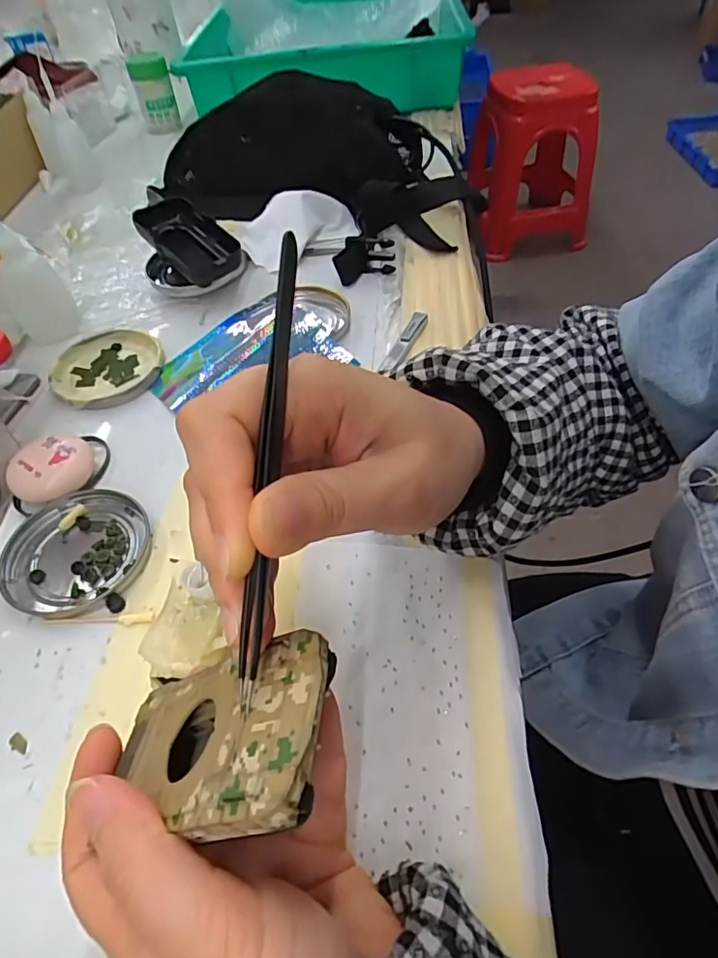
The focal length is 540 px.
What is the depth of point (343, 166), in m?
0.482
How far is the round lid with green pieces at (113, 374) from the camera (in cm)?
40.8
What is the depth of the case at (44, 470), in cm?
33.3
